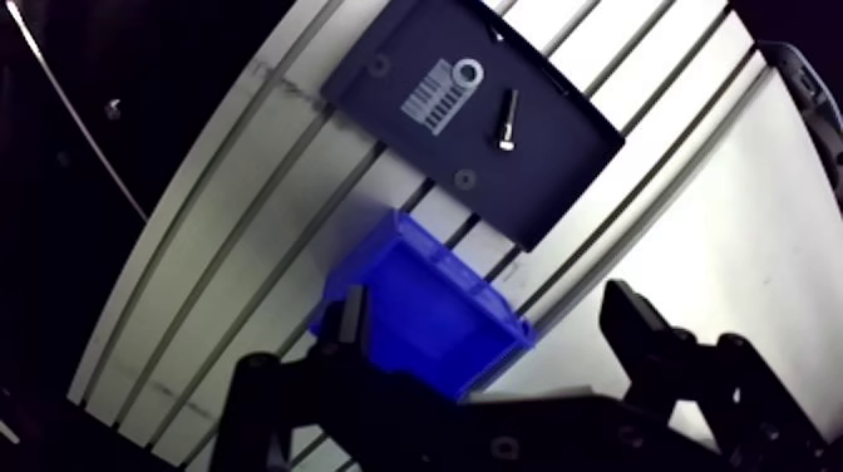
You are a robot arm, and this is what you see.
Operator: Could you tell me whether the white barcode label at (445, 87) would fit into a gap 48 millimetres wide? Answer yes or no.
Robot: yes
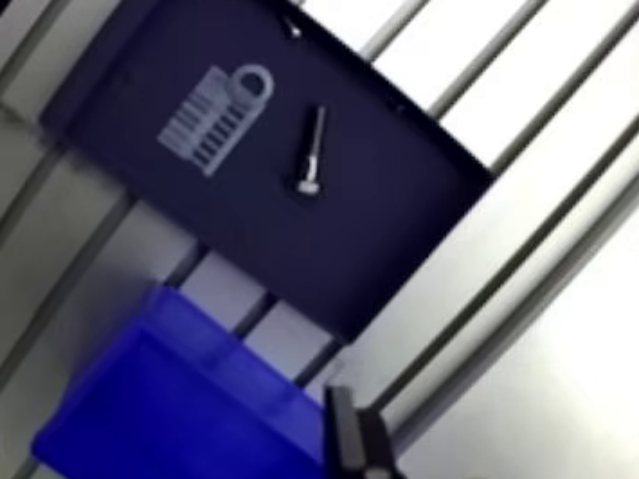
Operator: Could you tell me whether the white label at (218, 110) would fit into a gap 20 millimetres wide? Answer yes or no.
Robot: no
